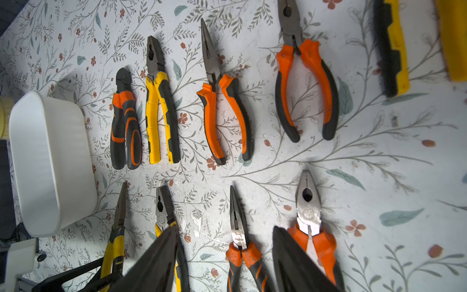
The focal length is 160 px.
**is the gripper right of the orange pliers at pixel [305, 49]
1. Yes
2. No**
2

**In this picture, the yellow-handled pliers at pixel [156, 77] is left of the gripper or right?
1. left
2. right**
1

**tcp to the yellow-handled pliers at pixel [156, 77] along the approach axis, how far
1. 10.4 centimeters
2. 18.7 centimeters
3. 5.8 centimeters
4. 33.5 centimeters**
2

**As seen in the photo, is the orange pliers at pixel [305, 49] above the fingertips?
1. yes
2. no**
1

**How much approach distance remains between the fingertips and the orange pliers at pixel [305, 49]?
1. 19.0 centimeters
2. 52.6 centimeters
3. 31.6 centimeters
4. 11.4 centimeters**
4

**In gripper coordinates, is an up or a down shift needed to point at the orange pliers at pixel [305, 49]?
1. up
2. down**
1

